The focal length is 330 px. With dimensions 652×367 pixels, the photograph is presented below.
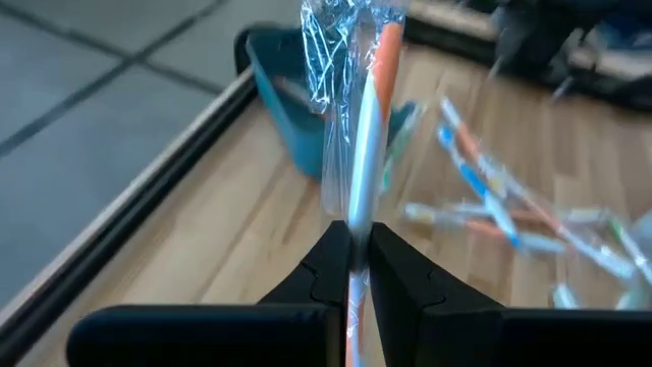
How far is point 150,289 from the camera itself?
0.956ft

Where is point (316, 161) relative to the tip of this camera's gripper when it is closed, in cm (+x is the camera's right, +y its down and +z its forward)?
(-2.3, -4.5, 24.3)

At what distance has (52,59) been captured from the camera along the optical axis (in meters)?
1.798

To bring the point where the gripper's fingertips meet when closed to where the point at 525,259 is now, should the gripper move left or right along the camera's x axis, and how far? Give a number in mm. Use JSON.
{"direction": "right", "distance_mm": 198}

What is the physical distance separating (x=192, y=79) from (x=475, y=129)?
1.732m

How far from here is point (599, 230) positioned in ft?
1.237

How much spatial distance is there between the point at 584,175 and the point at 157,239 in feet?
1.703

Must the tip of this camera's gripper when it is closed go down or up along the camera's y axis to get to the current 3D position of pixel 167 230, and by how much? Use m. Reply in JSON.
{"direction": "down", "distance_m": 0.025}

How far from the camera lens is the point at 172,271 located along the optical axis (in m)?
0.303

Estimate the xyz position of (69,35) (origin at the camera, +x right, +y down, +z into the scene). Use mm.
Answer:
(-1544, -902, 1949)

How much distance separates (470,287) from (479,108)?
1.615 feet

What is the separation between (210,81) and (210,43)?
15.65 inches

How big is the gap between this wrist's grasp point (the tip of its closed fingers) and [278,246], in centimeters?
23.1

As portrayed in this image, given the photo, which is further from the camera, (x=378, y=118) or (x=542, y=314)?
(x=378, y=118)

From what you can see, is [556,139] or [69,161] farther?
[69,161]

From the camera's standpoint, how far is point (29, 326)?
0.254 m

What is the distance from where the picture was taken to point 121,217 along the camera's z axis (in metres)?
0.317

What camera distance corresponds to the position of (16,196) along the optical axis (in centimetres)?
126.3

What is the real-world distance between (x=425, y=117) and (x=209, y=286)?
1.159 ft

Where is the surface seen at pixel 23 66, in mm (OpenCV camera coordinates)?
(-1612, -632, 1731)

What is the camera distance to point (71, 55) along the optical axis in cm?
183.5

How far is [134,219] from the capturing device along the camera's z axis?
1.052 ft

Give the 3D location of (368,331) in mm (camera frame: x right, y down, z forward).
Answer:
(35, 127, 288)

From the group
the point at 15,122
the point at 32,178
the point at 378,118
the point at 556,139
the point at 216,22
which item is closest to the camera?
the point at 378,118

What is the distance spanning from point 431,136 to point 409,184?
9.6cm

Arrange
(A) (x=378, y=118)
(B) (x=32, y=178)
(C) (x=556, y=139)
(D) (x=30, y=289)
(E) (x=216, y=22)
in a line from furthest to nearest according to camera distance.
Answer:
(E) (x=216, y=22), (B) (x=32, y=178), (C) (x=556, y=139), (D) (x=30, y=289), (A) (x=378, y=118)

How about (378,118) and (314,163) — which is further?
(314,163)
